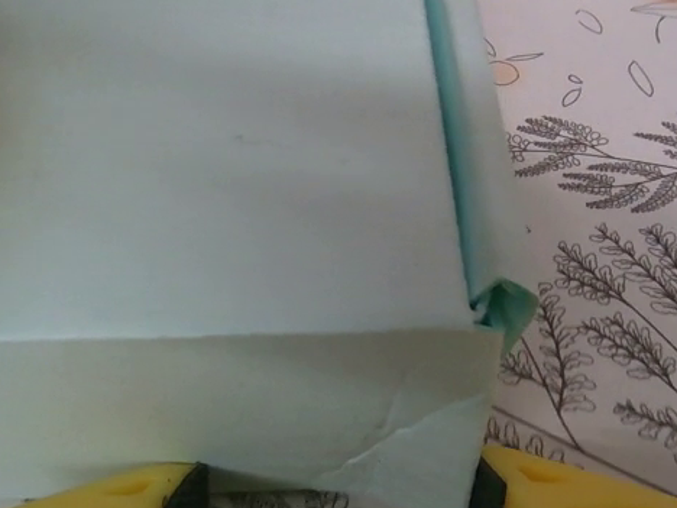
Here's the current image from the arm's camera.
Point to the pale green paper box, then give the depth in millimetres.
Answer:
(145, 133), 83 millimeters
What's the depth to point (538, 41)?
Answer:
155 millimeters
